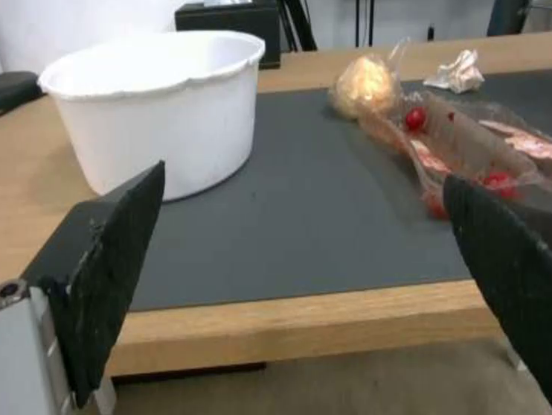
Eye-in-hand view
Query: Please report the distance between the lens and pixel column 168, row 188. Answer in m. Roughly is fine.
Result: 0.34 m
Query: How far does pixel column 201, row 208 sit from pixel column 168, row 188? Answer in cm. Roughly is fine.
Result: 4 cm
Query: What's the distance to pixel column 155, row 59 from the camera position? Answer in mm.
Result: 474 mm
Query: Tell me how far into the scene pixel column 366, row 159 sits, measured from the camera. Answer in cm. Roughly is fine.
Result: 40 cm
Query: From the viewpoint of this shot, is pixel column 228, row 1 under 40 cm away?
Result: No
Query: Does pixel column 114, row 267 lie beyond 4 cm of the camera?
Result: Yes
